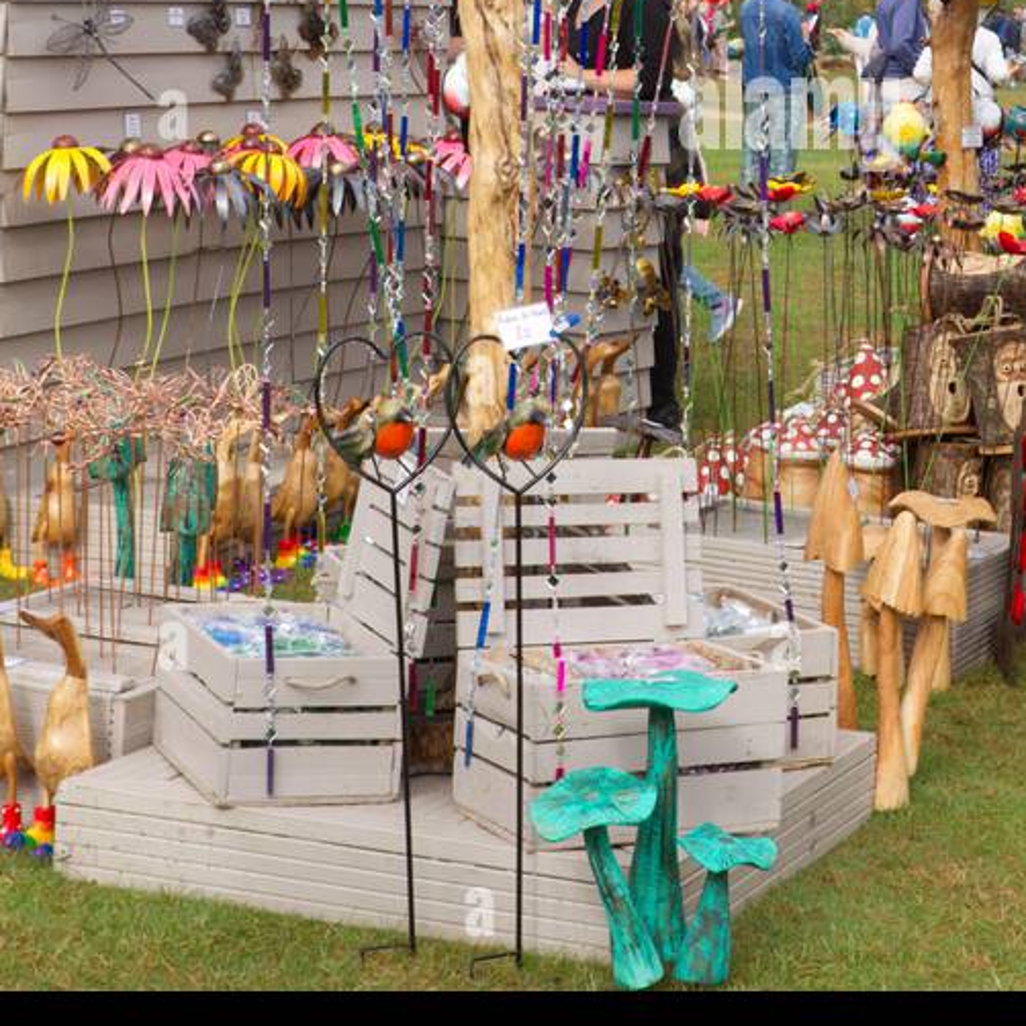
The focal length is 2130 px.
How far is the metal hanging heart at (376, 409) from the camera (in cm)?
416.8
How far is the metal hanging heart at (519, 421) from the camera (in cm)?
448.8
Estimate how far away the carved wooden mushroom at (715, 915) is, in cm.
352.3
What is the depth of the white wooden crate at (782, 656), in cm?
423.4
